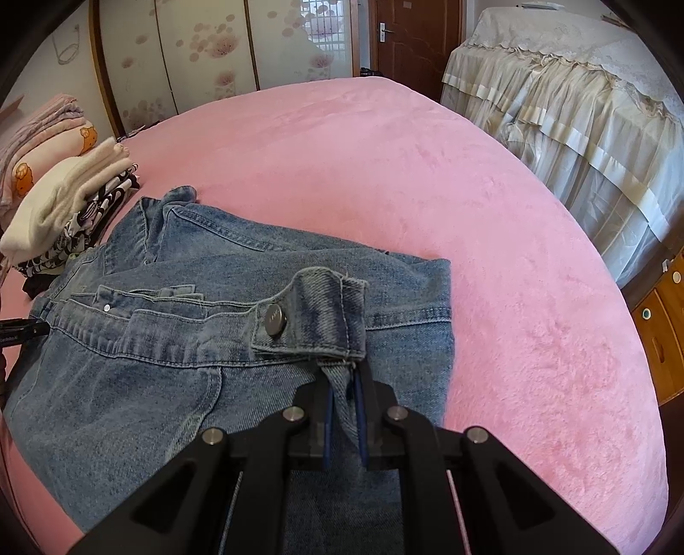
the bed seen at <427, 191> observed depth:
26 centimeters.
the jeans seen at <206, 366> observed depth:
15 centimeters.
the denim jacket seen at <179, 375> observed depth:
15 centimeters.
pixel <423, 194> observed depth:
25 centimeters.
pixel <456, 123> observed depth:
41 centimeters.
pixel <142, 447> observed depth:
12 centimeters.
